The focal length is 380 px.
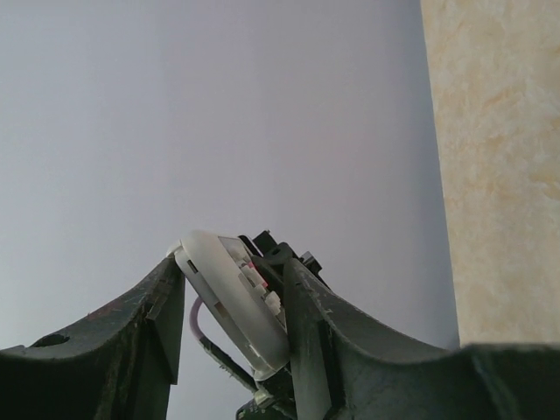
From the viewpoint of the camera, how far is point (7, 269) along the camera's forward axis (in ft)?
2.002

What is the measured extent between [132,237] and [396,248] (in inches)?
18.24

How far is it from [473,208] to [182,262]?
21.08 inches

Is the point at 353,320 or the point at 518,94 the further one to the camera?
the point at 518,94

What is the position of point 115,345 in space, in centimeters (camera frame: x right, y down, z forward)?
(-3.0, 2.5, 6.6)

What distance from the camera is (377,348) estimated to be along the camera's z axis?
6.8cm

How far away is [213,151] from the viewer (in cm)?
66.2

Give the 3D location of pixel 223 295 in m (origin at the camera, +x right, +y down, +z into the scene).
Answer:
(-0.018, 0.027, 0.117)

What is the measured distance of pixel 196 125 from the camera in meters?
0.661

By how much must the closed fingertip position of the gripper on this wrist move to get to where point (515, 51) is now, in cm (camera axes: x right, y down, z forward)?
(28.7, -20.4, 31.1)

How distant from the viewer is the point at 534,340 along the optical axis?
471 millimetres

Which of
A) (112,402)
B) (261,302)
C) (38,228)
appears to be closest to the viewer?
(112,402)

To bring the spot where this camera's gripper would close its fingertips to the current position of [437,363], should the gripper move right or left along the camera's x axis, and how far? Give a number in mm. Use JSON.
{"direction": "right", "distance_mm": 32}

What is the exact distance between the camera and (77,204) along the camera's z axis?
2.067 feet

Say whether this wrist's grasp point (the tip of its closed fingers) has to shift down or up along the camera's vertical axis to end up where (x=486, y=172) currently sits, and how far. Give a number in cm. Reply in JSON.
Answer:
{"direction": "up", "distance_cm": 7.1}

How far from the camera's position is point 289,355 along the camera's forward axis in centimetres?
10.3

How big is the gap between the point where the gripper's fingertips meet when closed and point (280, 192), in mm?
525

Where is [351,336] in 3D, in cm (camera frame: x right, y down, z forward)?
(1.4, 2.5, 7.6)

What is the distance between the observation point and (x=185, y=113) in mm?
660

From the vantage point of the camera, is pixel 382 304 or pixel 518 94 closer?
pixel 518 94

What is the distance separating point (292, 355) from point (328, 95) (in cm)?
64.7

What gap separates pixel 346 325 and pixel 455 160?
22.74 inches

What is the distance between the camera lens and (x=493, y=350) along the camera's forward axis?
0.115 ft

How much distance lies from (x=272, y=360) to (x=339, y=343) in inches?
1.97

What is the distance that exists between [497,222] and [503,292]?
0.091 meters

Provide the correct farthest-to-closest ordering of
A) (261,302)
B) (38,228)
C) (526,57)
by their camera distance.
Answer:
(38,228) > (526,57) > (261,302)

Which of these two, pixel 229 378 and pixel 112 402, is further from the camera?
pixel 229 378
